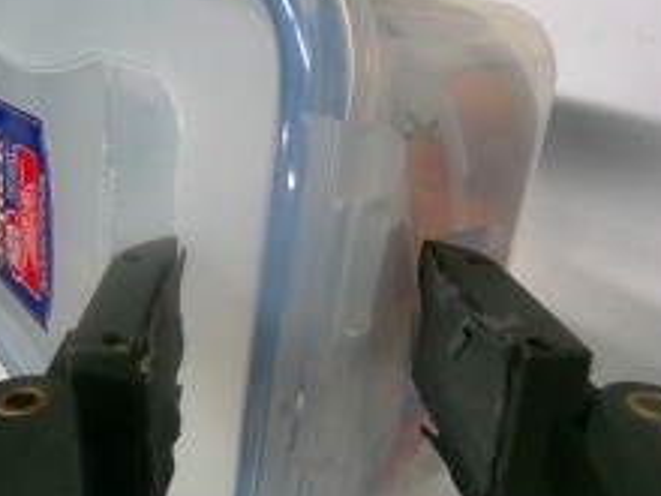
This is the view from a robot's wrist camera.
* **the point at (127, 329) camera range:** 7.4 centimetres.
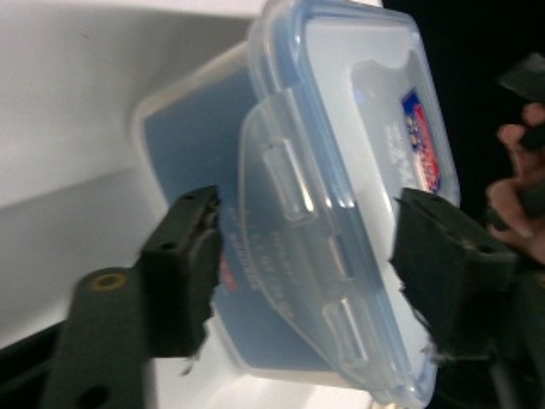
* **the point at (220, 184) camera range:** 9.5 centimetres.
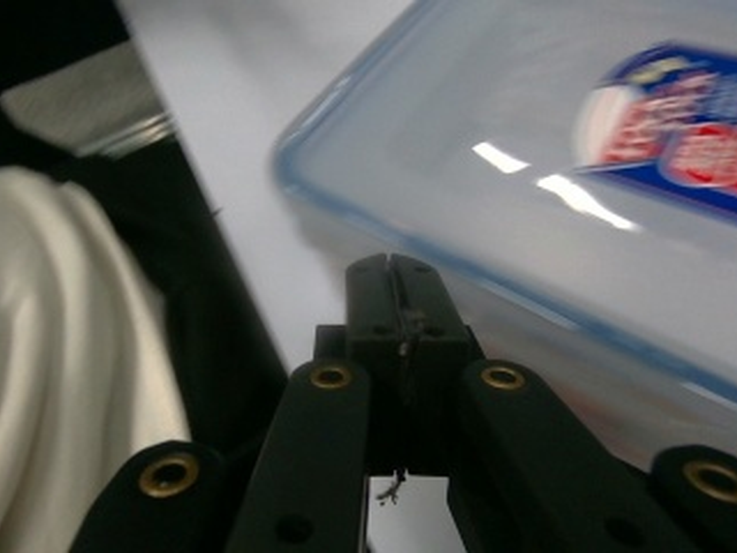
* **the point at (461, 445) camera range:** 7.1 centimetres.
